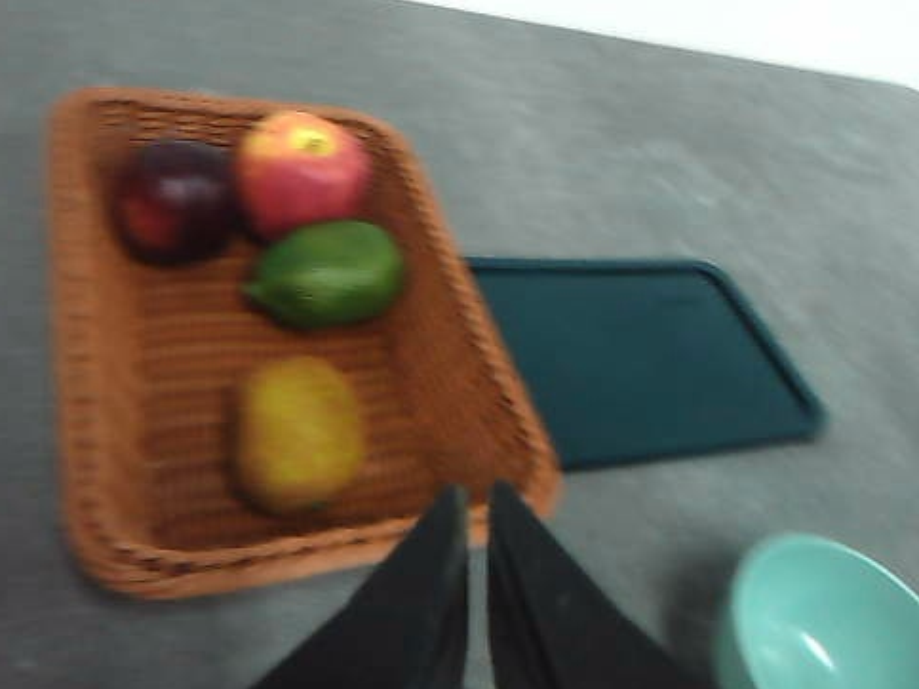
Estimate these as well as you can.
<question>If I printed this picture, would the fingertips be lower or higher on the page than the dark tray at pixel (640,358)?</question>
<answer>lower</answer>
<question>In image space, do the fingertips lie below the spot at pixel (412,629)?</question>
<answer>no</answer>
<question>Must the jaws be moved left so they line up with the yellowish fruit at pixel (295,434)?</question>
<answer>yes</answer>
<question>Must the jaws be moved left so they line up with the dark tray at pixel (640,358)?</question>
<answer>no</answer>
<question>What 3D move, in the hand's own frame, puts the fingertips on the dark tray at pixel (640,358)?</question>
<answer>right 4.0 in, then down 6.2 in, then forward 15.8 in</answer>
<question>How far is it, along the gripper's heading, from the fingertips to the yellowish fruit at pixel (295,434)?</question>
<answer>8.4 in</answer>
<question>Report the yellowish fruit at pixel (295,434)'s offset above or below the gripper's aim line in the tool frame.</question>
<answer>down 4.2 in</answer>
